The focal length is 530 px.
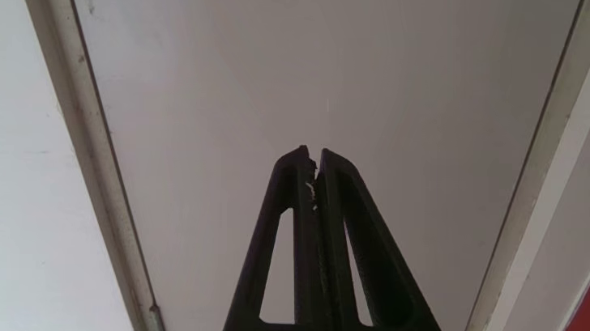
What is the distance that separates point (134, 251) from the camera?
718 mm

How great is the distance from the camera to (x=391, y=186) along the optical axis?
65.2 cm

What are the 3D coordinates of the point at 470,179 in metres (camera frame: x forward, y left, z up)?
(0.646, -0.210, -0.017)

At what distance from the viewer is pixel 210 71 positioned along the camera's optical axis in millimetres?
556

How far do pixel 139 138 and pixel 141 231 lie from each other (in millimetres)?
151

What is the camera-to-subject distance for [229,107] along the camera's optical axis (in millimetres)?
582

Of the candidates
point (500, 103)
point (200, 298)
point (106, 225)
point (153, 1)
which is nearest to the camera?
point (153, 1)

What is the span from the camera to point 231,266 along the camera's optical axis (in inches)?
28.97

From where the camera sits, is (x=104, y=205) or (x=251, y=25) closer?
(x=251, y=25)

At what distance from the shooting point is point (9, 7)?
0.481m

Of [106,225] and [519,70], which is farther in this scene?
[106,225]

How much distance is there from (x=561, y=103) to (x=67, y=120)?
534mm

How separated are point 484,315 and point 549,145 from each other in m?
0.311

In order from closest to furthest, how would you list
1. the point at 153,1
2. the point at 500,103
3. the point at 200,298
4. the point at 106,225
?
1. the point at 153,1
2. the point at 500,103
3. the point at 106,225
4. the point at 200,298

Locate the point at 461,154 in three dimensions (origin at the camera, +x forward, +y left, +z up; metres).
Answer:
(0.624, -0.193, 0.012)

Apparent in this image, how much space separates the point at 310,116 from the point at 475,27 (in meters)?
0.188

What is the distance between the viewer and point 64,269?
27.44 inches

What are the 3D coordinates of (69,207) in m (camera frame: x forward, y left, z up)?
(0.628, 0.276, -0.051)

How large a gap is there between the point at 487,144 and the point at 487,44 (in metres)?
0.125

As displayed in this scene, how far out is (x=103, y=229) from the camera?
660 mm

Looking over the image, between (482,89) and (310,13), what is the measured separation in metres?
0.203

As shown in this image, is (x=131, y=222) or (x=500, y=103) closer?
(x=500, y=103)

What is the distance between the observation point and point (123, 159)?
0.623 m
